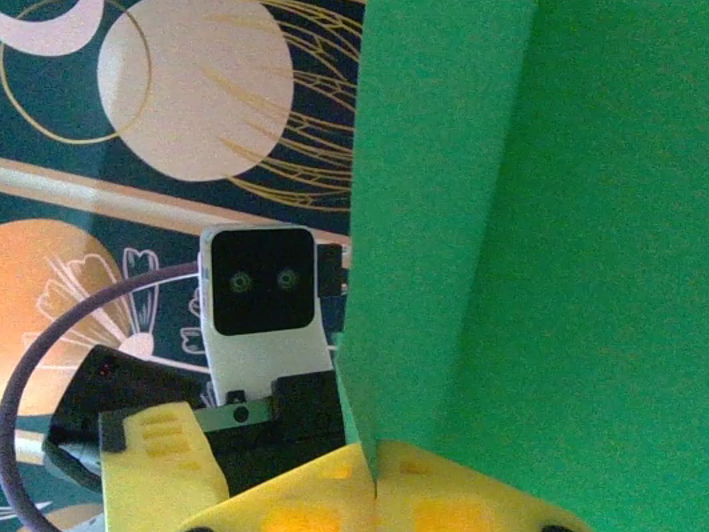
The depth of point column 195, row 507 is 122 millimetres.
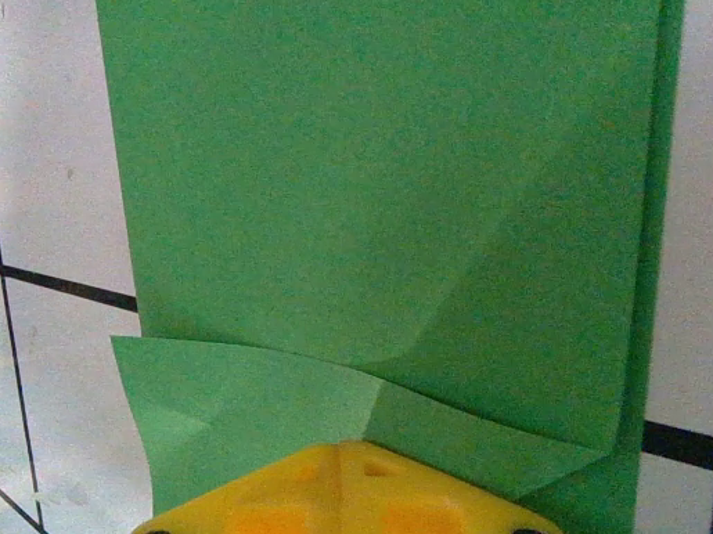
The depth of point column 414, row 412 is 83 millimetres.
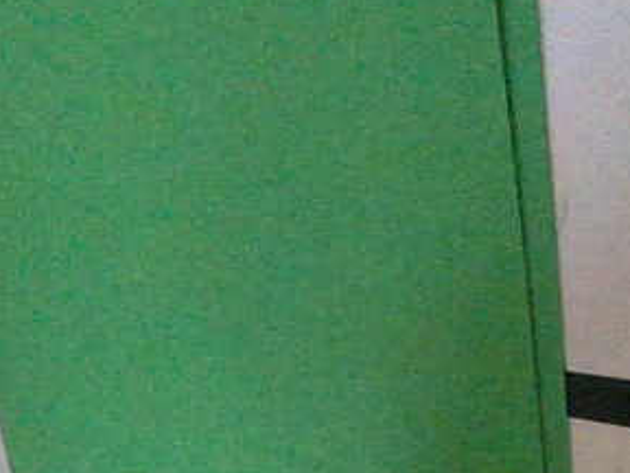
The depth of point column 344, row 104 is 74 millimetres.
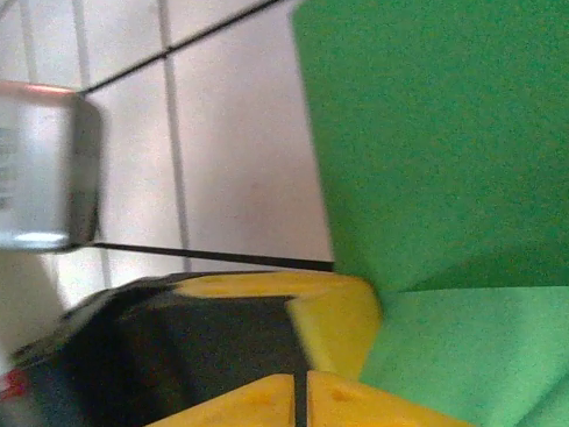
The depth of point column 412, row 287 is 144 millimetres.
